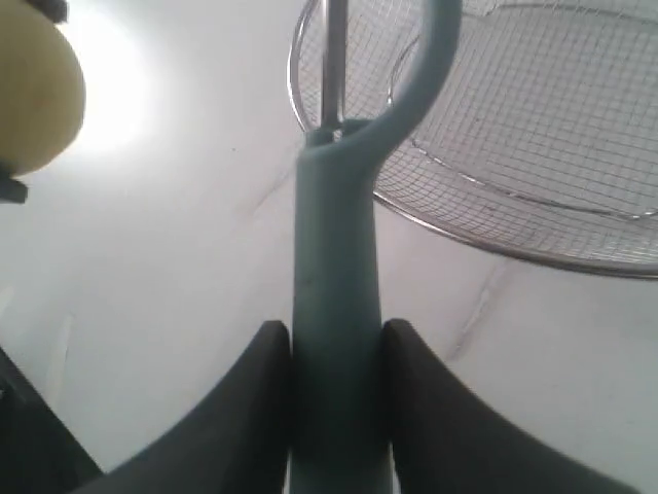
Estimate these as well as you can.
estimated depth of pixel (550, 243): 10 inches.
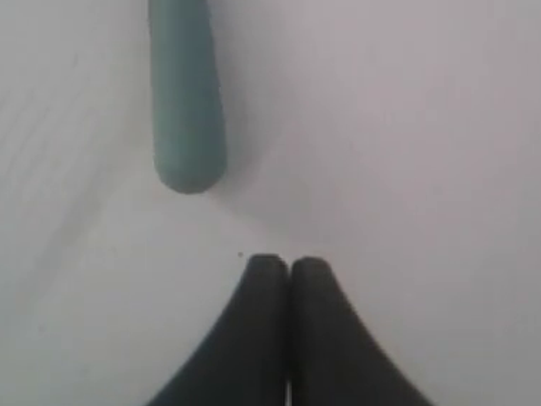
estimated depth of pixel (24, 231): 10 inches.
